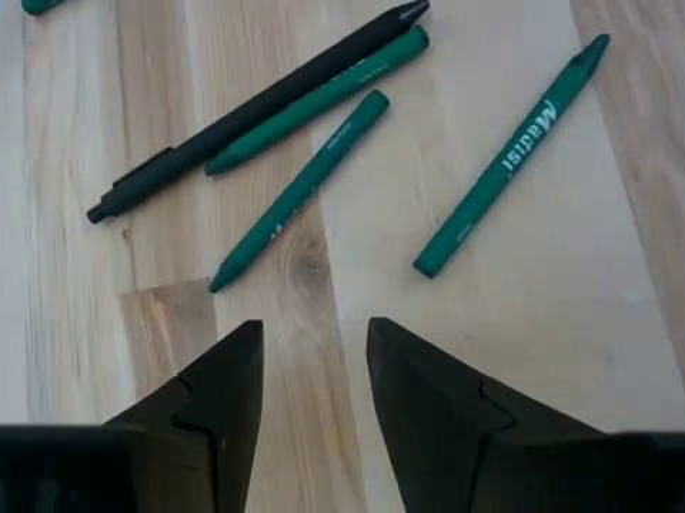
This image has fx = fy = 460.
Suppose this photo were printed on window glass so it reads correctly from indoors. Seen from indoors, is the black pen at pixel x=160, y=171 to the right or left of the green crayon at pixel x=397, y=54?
left
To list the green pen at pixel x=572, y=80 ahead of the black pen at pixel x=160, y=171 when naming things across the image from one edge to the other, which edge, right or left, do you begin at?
right
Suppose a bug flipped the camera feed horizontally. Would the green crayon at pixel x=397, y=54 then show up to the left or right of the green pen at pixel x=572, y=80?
right
